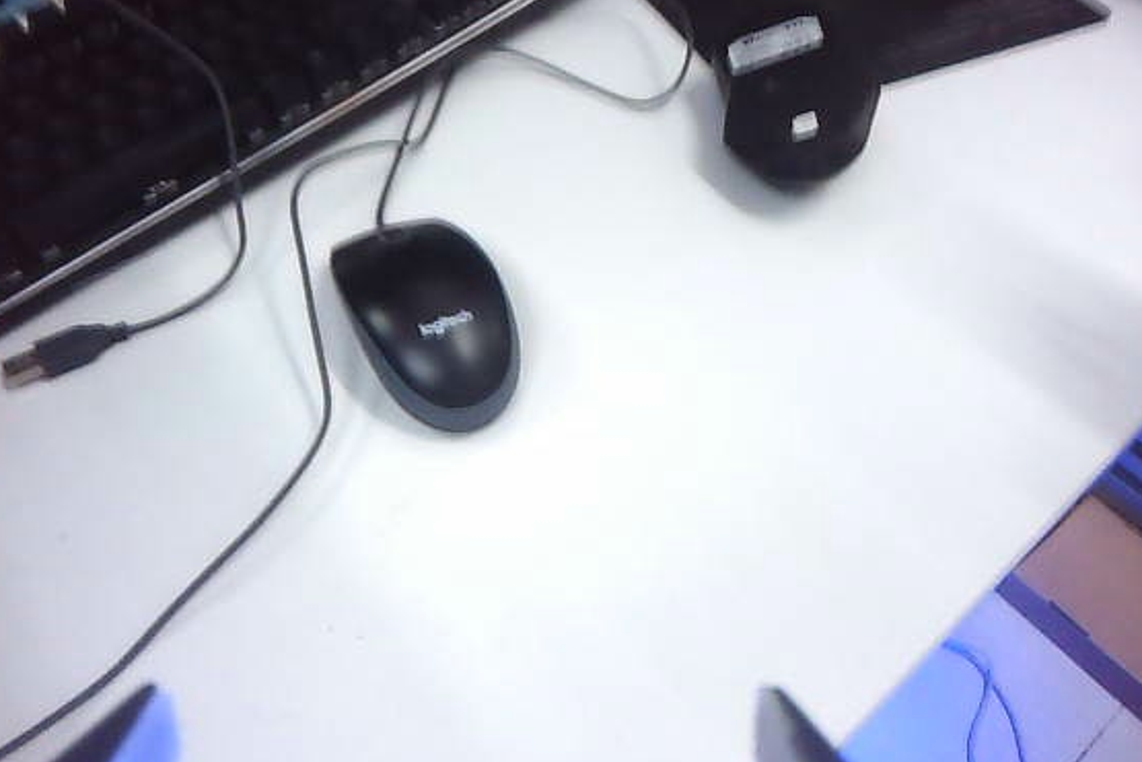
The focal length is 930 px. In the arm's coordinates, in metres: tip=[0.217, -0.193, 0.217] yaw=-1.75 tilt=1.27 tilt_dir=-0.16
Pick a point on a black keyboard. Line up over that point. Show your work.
Black keyboard: pixel (42, 159)
Spot straight below the gripper: below the image
Offset right in the image: about -0.205 m
Offset up in the image: about 0.271 m
Image right, in the arm's axes = (cos(yaw), sin(yaw)) = (cos(-1.75), sin(-1.75)) = (-0.178, -0.984)
Image up, in the arm's axes = (-sin(yaw), cos(yaw)) = (0.984, -0.178)
Move = offset right * image right + offset up * image up = -0.205 * (-0.178, -0.984) + 0.271 * (0.984, -0.178) = (0.303, 0.153) m
Target = tip + move = (0.217, -0.193) + (0.303, 0.153) = (0.520, -0.040) m
Length of the move = sqrt(0.303^2 + 0.153^2) = 0.339 m
Lined up before moving (within 0.02 m)? 0.339 >= 0.02, so no
